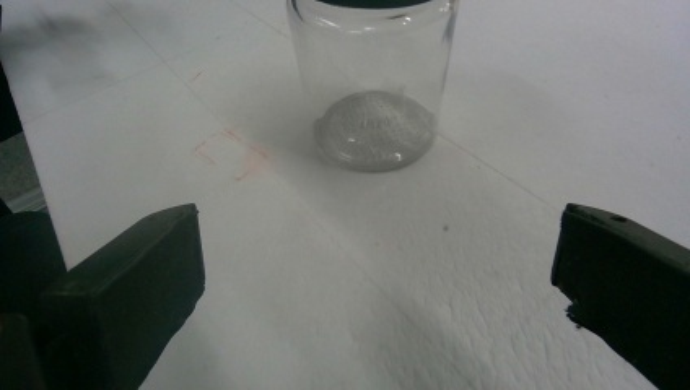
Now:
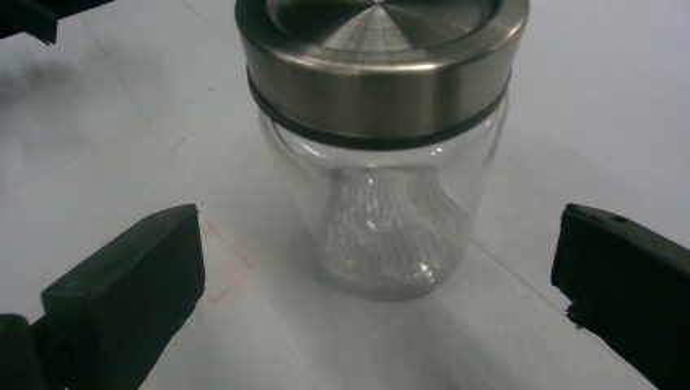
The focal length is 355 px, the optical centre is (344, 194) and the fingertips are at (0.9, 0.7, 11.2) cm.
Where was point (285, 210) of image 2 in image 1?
[293, 118]
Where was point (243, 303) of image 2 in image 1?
[261, 179]
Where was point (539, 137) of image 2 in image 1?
[493, 68]
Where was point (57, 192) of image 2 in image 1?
[89, 113]
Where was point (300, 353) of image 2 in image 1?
[309, 207]
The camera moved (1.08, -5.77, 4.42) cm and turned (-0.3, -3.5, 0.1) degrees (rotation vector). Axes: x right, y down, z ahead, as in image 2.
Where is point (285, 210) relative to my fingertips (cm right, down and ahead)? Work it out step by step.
Same point in image 1: (293, 118)
Lens distortion: small
With the camera's turn undone = (293, 118) rotated by (0.3, 3.5, -0.1) degrees = (315, 117)
Shift in y = 117 − 210 = -93 px
Pixels from centre = 117 − 194 = -77 px
Depth = (focal length × move down − pixels from centre × move ahead) ÷ shift = (355 × (-5.77) − (-77) × 4.42) ÷ (-93) = (-2048.35 − (-340.34)) ÷ (-93) = -1708.01 ÷ (-93) = 18.4 cm
Right of the camera = (x − centre x) × depth ÷ focal length = (285 − 344) × 18.4 ÷ 355 = -3.1 cm
Down from the camera = (y − centre y) × depth ÷ focal length = (210 − 194) × 18.4 ÷ 355 = 0.8 cm
Offset = (right, down, depth) − fingertips = (-3.1, 0.8, 18.4) − (0.9, 0.7, 11.2) = (-4.0, 0.1, 7.2) cm
Between the fingers? no
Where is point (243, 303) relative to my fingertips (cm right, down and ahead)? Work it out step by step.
Same point in image 1: (261, 179)
Lens distortion: small
With the camera's turn undone = (261, 179) rotated by (0.3, 3.5, -0.1) degrees = (284, 177)
Shift in y = 177 − 303 = -126 px
Pixels from centre = 177 − 194 = -17 px
Depth = (focal length × move down − pixels from centre × move ahead) ÷ shift = (355 × (-5.77) − (-17) × 4.42) ÷ (-126) = (-2048.35 − (-75.14)) ÷ (-126) = -1973.21 ÷ (-126) = 15.7 cm
Right of the camera = (x − centre x) × depth ÷ focal length = (243 − 344) × 15.7 ÷ 355 = -4.5 cm
Down from the camera = (y − centre y) × depth ÷ focal length = (303 − 194) × 15.7 ÷ 355 = 4.8 cm
Offset = (right, down, depth) − fingertips = (-4.5, 4.8, 15.7) − (0.9, 0.7, 11.2) = (-5.4, 4.1, 4.5) cm
Between the fingers? no
